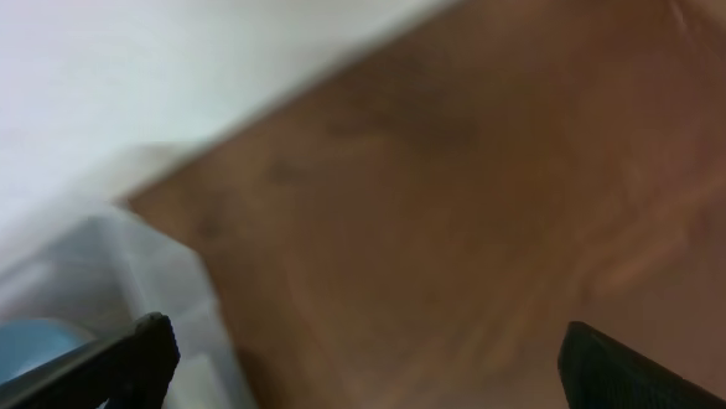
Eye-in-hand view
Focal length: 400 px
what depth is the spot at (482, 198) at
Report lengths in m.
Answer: 0.387 m
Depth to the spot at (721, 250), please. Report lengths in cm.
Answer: 33.7 cm
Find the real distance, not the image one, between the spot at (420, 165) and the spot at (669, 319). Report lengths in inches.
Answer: 9.8 in
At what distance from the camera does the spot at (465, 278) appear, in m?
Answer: 0.368 m
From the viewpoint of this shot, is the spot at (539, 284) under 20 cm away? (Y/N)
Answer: N
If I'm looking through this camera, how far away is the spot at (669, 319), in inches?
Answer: 13.0 in
